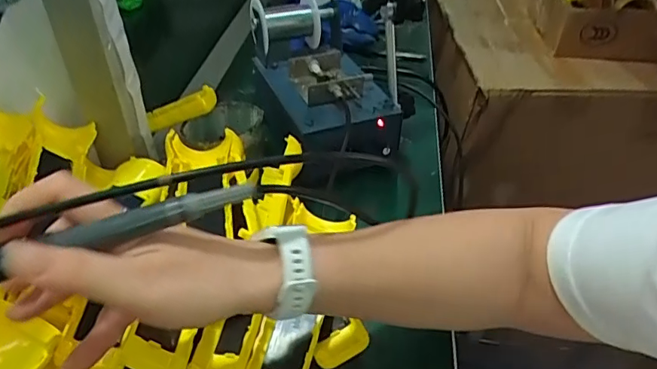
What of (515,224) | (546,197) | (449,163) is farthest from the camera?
(449,163)

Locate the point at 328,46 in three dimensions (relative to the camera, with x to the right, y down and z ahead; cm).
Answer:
(0.0, -17.7, 65.3)

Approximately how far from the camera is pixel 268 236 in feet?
0.939

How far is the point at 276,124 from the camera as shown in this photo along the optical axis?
1.829 feet

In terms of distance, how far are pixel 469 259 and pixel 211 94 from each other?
1.095 feet

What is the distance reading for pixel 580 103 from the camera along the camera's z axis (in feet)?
2.023

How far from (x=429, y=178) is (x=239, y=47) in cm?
32.0

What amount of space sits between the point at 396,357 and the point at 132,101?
32.3 cm

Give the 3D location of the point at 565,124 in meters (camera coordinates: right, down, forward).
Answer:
(0.291, -0.074, 0.626)

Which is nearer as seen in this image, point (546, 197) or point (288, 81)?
point (288, 81)

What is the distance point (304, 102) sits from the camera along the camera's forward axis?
1.746ft

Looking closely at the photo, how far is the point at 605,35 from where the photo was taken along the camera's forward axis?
2.209 feet

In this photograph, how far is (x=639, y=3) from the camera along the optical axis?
0.669m

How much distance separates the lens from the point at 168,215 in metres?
0.246

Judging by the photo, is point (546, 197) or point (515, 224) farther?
point (546, 197)

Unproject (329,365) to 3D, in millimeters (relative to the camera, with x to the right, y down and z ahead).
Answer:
(1, 133, 374)

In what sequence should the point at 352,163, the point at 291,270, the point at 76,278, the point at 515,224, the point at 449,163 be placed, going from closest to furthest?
the point at 76,278
the point at 291,270
the point at 515,224
the point at 352,163
the point at 449,163

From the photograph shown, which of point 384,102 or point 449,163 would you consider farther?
point 449,163

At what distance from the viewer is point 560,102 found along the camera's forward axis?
0.611 metres

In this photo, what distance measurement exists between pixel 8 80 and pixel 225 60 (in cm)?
32.1

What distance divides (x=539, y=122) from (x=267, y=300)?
47.4cm

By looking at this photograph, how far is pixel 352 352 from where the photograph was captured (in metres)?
0.376

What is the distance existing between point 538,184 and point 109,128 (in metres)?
0.530
